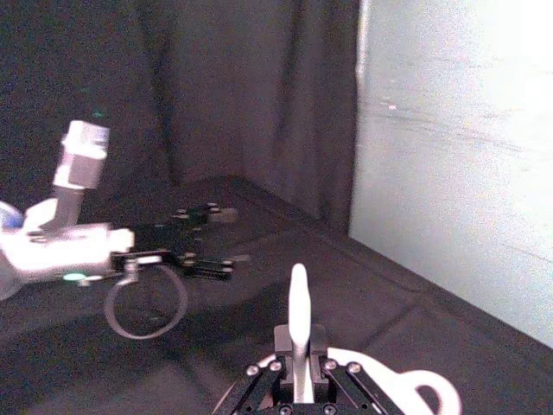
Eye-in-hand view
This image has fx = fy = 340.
The camera sees the spot at pixel (371, 113) at a depth of 872 millimetres.
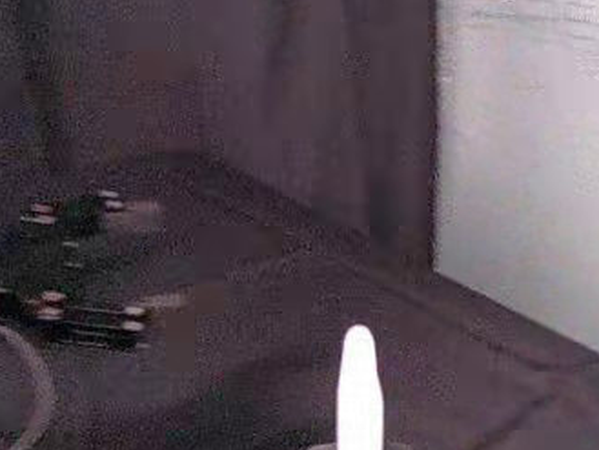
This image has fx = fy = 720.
The camera sees the spot at pixel (246, 57) at a depth of 889 millimetres.
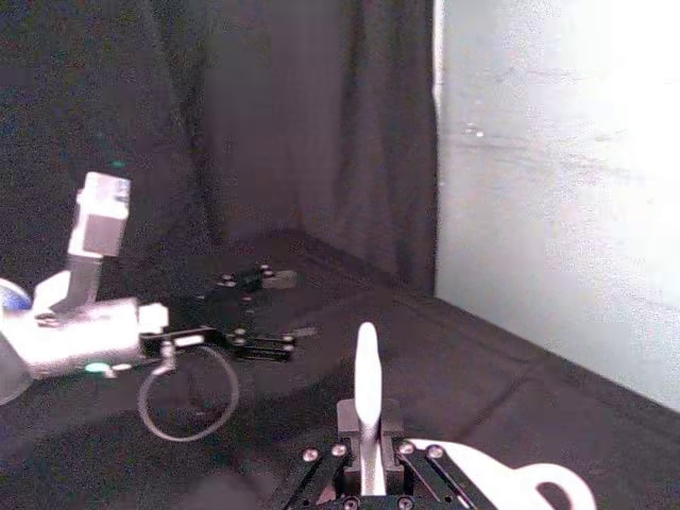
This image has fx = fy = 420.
The camera sees the spot at pixel (483, 240) at a depth of 883 millimetres.
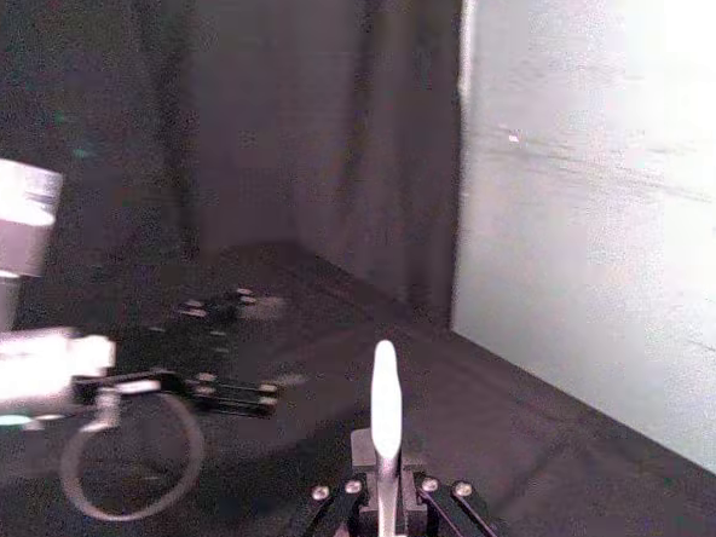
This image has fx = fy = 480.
The camera sees the spot at pixel (585, 469) at a depth of 387 millimetres.
